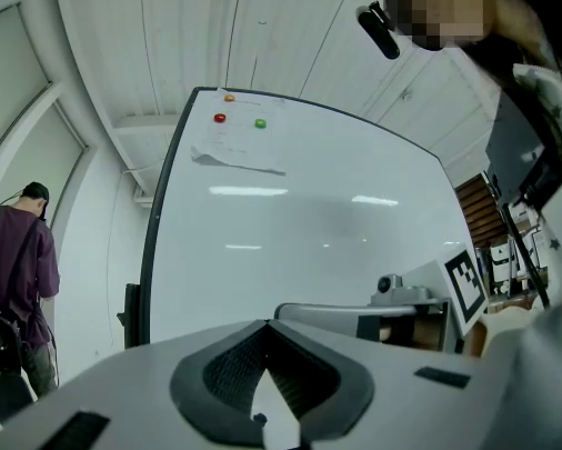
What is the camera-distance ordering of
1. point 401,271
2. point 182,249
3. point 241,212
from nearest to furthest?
point 182,249 → point 241,212 → point 401,271

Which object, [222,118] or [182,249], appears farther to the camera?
[222,118]

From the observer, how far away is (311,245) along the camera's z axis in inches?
11.93

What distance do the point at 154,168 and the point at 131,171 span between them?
35.5 centimetres

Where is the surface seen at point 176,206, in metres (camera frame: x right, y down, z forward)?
(-0.181, -0.036, 0.260)

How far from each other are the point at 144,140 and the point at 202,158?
2116mm

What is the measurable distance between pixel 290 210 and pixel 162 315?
0.279 metres

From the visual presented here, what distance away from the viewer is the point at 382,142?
1.769 ft

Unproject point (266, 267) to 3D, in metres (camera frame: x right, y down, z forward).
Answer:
(-0.024, 0.069, 0.265)

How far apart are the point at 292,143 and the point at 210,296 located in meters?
0.375

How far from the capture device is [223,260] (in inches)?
9.84

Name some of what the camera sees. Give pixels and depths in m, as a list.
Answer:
- paper (237, 155): 0.335 m

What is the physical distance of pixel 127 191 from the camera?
6.250 ft

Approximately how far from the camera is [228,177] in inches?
12.20

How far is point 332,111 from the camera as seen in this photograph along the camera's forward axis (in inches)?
20.70

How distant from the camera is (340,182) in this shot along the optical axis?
0.386 m

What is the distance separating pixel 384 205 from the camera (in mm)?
405

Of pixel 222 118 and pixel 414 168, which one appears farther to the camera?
pixel 414 168
